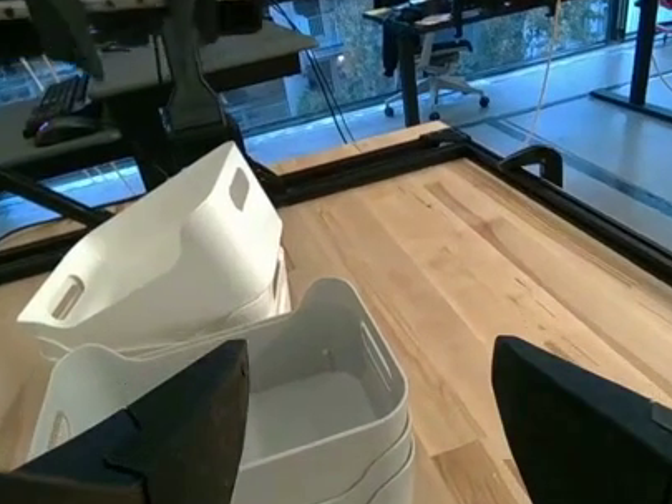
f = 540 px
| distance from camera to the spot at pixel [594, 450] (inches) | 2.8 |
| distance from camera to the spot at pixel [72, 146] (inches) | 40.9 |
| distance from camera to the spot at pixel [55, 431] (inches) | 11.8 |
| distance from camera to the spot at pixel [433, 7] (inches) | 105.5 |
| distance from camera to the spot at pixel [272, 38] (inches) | 48.3 |
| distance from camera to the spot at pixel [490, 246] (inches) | 23.7 |
